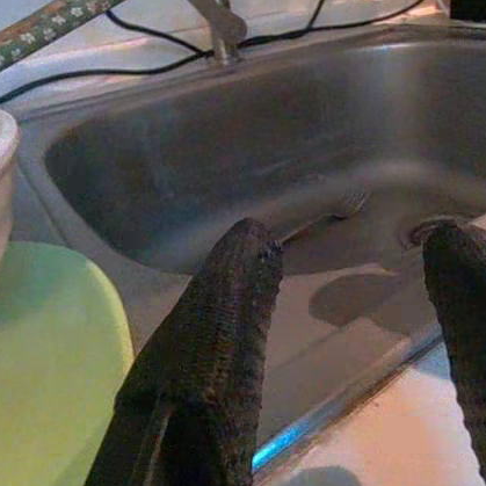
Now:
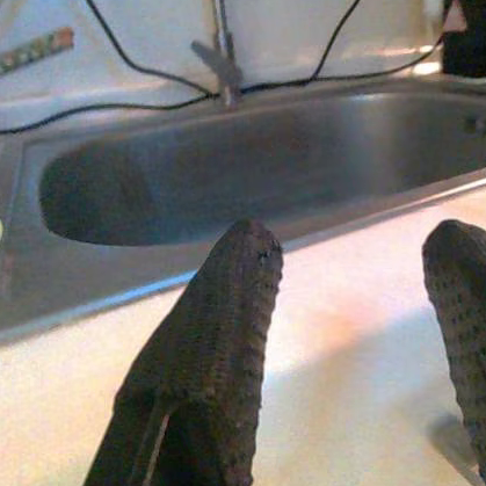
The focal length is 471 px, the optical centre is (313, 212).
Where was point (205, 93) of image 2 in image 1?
[196, 51]
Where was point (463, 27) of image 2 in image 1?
out of view
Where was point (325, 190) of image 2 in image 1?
[337, 155]
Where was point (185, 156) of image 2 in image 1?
[189, 127]
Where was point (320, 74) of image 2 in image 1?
[316, 24]
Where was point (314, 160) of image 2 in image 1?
[325, 122]
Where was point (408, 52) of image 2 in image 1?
out of view
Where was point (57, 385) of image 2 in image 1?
out of view
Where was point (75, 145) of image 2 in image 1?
[65, 124]
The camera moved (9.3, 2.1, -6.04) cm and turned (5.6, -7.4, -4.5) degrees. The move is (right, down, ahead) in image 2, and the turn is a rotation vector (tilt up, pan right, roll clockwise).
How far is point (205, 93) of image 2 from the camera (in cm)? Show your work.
In image 1: (196, 51)
Lens distortion: small
Without the rotation = (196, 51) rotated by (-5.6, 7.4, 4.5) degrees = (272, 98)
Disparity in x = 272 − 205 = 67 px
Pixels from centre = 272 − 313 = -41 px
Depth = (focal length × move right − pixels from centre × move ahead) / disparity = (471 × 9.3 − (-41) × (-6.04)) / 67 = (4380.3 − 247.64) / 67 = 4132.66 / 67 = 61.7 cm
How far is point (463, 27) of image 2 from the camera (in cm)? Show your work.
In image 1: out of view, so can't triangulate
Depth ≈ 61.9 cm
